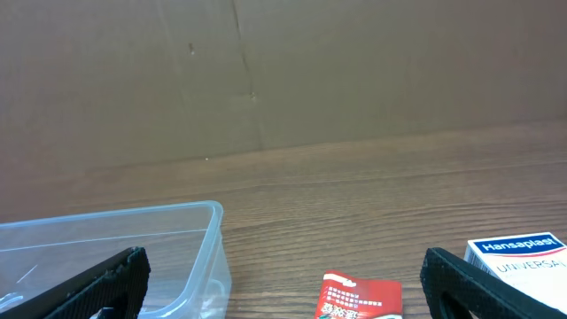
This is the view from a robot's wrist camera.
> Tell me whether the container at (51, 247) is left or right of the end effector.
Left.
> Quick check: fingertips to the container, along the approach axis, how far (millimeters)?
192 mm.
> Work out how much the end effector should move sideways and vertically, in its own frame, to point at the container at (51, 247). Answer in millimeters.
Left 276 mm, down 168 mm.
